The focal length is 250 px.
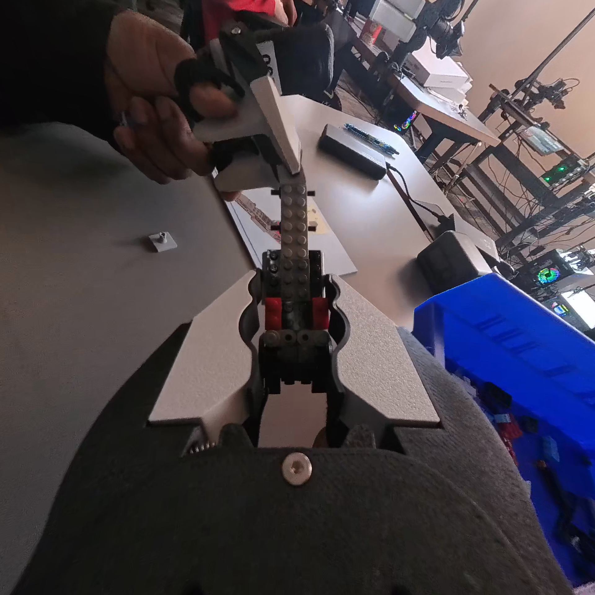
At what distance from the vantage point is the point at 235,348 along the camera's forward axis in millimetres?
83

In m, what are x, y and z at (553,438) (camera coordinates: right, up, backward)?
(0.299, -0.165, -0.291)

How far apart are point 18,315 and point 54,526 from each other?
0.543 feet

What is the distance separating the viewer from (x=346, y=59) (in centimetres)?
124.8

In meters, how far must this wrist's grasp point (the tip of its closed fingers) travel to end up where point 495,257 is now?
0.449

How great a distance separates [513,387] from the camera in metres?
0.285

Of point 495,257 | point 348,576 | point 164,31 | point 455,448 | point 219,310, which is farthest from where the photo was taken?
point 495,257

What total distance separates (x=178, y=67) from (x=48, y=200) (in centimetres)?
14.1

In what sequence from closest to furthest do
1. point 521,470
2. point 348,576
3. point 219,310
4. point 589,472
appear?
point 348,576 → point 219,310 → point 521,470 → point 589,472

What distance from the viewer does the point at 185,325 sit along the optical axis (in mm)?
92

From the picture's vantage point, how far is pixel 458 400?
6.9 cm

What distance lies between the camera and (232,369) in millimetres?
76

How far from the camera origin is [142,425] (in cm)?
6.1

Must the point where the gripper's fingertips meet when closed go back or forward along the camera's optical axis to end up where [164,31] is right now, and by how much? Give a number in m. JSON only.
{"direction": "forward", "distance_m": 0.019}

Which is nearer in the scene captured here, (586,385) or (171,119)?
(171,119)

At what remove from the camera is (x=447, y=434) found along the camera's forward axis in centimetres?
6.1

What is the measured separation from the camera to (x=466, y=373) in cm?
28.5

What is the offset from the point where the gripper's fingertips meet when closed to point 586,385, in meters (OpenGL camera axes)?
(0.295, -0.104, -0.100)

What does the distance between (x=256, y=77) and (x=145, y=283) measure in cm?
15.8

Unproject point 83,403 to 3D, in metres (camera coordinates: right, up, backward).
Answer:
(-0.122, -0.061, -0.142)

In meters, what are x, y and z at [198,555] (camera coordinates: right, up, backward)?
(-0.016, -0.041, -0.040)

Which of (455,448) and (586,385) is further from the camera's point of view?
(586,385)

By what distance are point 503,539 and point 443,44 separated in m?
1.549

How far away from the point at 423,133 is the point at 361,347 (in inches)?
200.07

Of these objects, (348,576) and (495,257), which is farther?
(495,257)

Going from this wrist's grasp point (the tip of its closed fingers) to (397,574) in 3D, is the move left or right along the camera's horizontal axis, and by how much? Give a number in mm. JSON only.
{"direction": "right", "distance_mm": 17}

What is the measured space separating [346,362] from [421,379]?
0.022m
